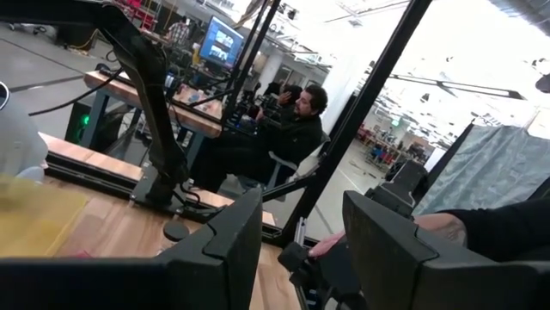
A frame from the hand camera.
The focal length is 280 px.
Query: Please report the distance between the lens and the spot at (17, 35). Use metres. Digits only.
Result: 3.99
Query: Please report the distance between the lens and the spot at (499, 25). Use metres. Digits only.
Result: 2.92
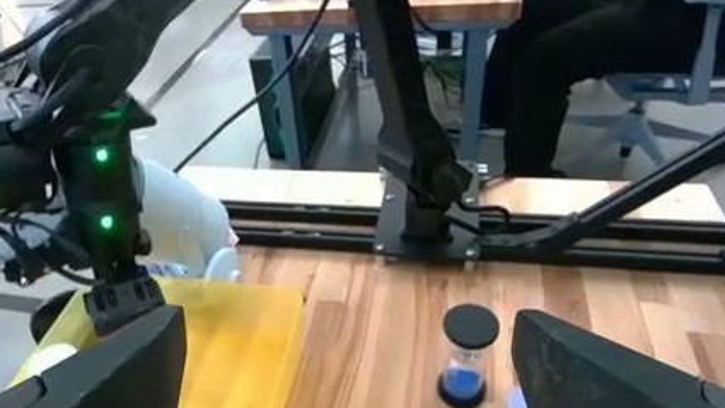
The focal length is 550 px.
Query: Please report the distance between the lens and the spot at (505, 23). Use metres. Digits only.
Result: 1.59
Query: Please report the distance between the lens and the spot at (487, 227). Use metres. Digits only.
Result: 0.71
